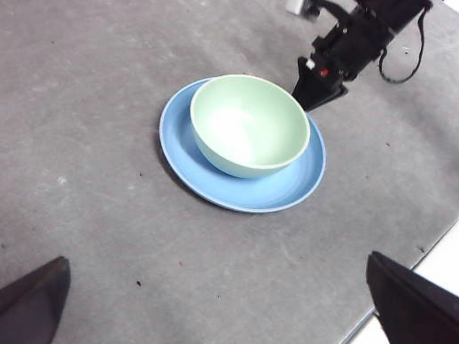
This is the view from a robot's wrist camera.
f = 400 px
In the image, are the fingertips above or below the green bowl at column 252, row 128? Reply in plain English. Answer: The fingertips appear below the green bowl at column 252, row 128 in the image.
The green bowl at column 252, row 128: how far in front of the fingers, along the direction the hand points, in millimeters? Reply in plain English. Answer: Looking down the gripper's axis, the fingertips are behind the green bowl at column 252, row 128 by 397 mm.
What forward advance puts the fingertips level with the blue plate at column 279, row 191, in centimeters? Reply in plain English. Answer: For the fingertips to be even with the blue plate at column 279, row 191, the arm must advance 31.7 cm.
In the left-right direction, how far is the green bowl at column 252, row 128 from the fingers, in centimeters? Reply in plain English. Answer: The side-to-side move that centers the gripper on the green bowl at column 252, row 128 is 4.0 cm to the right.
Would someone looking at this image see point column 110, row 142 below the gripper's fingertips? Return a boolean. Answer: False.
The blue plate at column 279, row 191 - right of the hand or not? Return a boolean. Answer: True
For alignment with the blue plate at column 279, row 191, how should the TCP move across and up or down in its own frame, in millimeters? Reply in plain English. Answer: The in-plane displacement from the gripper axis to the blue plate at column 279, row 191 amounts to 67 mm to the right and 114 mm down.
